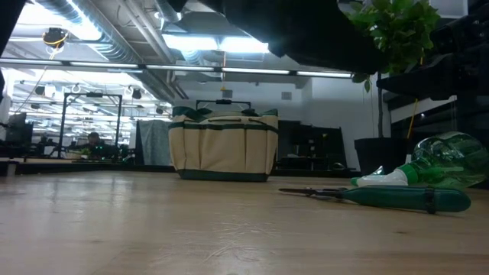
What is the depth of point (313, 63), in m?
0.251
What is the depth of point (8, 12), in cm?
36.3
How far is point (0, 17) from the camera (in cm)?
35.8
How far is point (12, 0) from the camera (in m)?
0.361
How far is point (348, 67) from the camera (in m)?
0.237
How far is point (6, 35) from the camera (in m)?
0.373
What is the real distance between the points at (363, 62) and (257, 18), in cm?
9.8
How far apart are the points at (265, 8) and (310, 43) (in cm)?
6.2
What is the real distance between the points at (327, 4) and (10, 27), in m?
0.457
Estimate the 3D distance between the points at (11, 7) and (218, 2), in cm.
34.9
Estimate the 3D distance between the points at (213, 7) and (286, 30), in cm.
7.7
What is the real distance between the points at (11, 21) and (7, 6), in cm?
2.1
